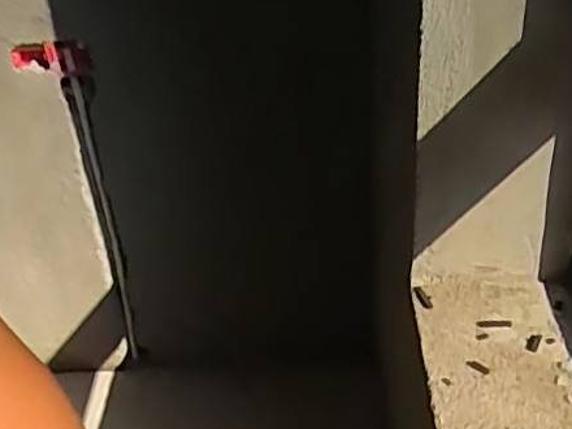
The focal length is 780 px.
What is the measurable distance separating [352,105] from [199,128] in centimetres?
46.1

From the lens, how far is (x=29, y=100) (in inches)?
59.66

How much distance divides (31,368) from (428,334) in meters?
0.632

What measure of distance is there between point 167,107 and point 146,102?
0.044m

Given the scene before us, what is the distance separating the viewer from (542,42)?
2.701ft

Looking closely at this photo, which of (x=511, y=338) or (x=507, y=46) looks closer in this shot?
(x=507, y=46)

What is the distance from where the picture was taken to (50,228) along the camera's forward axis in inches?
65.62

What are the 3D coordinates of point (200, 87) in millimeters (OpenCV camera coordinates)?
(-154, -230, 1412)

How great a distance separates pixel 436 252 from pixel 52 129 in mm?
892

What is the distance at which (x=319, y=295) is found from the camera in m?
1.568

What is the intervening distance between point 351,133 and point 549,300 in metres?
0.385

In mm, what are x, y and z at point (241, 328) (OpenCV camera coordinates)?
(-103, 261, 1778)

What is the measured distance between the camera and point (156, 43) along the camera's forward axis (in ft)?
4.638

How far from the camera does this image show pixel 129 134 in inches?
62.10

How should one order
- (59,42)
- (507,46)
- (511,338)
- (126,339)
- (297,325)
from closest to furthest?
1. (507,46)
2. (511,338)
3. (59,42)
4. (297,325)
5. (126,339)

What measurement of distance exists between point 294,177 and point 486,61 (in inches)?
24.24

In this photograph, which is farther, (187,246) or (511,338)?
(187,246)

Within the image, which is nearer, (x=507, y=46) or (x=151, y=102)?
(x=507, y=46)

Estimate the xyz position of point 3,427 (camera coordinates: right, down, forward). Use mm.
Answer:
(-133, 100, 367)

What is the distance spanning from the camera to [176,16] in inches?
52.33

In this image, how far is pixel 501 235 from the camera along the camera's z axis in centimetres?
94.0

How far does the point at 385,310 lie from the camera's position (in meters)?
1.396

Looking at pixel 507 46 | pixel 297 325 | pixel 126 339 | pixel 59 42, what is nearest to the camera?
pixel 507 46
